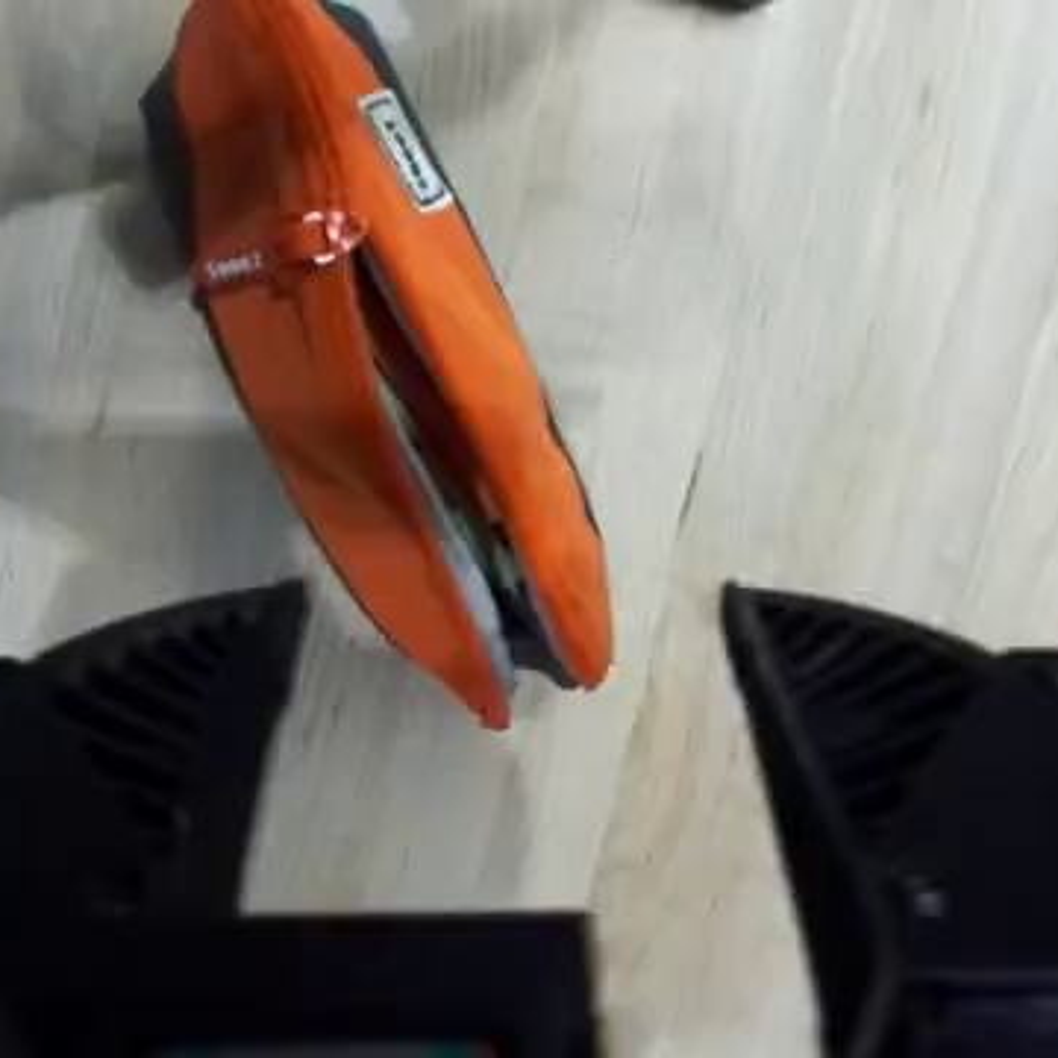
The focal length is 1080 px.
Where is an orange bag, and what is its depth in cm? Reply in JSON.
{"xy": [362, 327], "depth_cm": 27.3}
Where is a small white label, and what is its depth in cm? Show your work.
Location: (395, 133)
Opposite edges: (373, 95), (439, 206)
Size in the image = sqrt((439 - 373)^2 + (206 - 95)^2) = 129 px
Real size ≈ 3.7 cm
Distance from the camera = focal length * real size / size in the image = 1080 * 3.7 / 129 = 31.0 cm
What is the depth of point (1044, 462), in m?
0.458
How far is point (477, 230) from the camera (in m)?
0.372
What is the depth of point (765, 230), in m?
0.404
